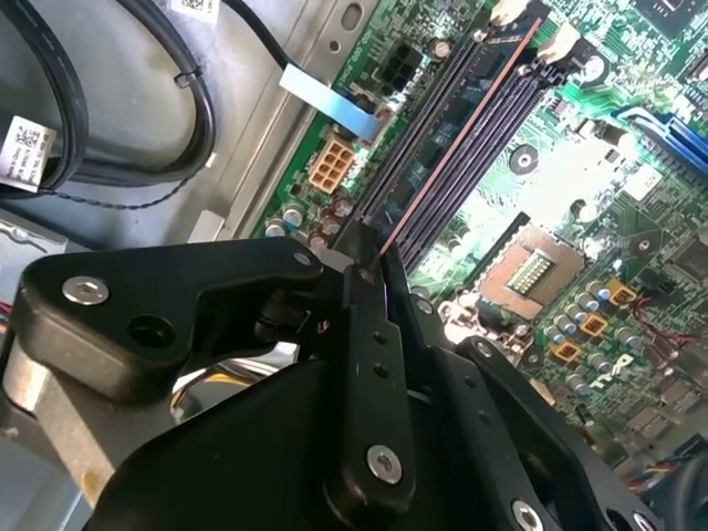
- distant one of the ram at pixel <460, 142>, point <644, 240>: point <644, 240>
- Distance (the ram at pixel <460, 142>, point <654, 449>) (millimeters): 205
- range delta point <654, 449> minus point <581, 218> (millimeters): 47
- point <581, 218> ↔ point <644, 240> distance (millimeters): 34
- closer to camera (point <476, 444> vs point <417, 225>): point <476, 444>
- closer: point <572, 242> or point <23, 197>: point <23, 197>
